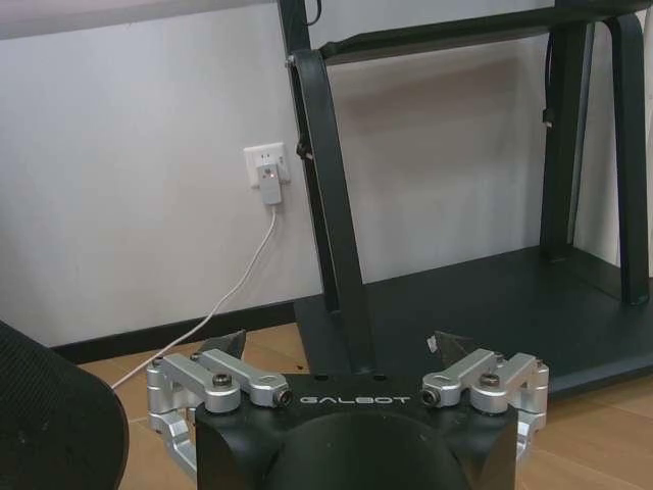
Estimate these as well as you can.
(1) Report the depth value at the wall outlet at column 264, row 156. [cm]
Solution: 85.5
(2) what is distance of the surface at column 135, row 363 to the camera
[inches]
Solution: 36.9
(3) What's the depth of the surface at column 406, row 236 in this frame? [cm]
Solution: 97.6
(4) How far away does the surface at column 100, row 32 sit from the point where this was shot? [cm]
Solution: 73.9
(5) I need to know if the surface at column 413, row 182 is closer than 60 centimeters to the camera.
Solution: nope
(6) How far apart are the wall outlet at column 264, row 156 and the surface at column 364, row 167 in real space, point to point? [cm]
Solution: 22.4
